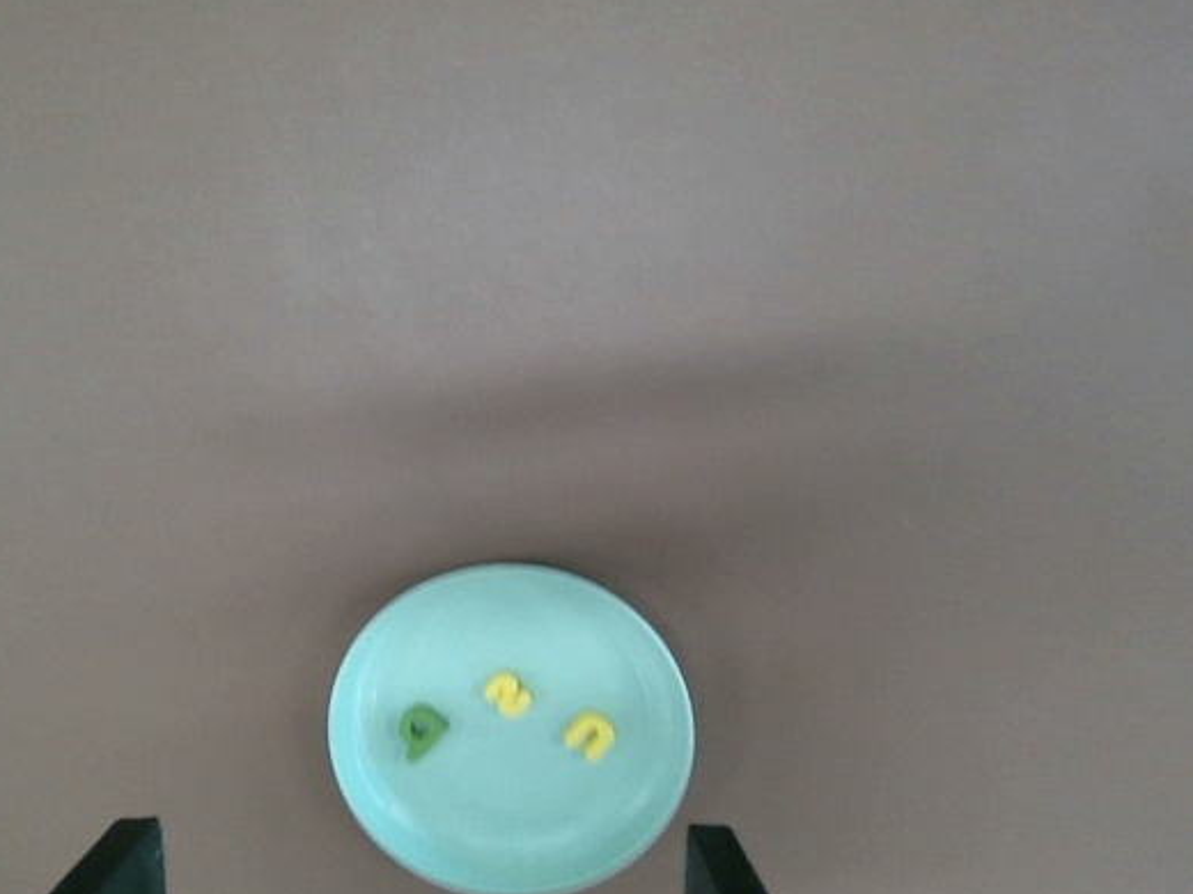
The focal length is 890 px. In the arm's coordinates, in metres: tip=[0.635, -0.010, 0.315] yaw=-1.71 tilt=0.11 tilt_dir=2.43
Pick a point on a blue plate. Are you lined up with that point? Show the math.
Blue plate: pixel (478, 796)
Spot straight below the gripper: (502, 510)
Offset right in the image ≈ -0.015 m
Offset up in the image ≈ -0.168 m
Image right, in the arm's axes = (cos(yaw), sin(yaw)) = (cos(-1.71), sin(-1.71)) = (-0.139, -0.990)
Image up, in the arm's axes = (-sin(yaw), cos(yaw)) = (0.990, -0.139)
Move = offset right * image right + offset up * image up = -0.015 * (-0.139, -0.990) + (-0.168) * (0.990, -0.139) = (-0.164, 0.038) m
Goal = tip + move = (0.635, -0.010) + (-0.164, 0.038) = (0.471, 0.028) m
Distance to move = sqrt((-0.164)^2 + 0.038^2) = 0.168 m
Lined up (within 0.02 m)? 0.168 >= 0.02, so no
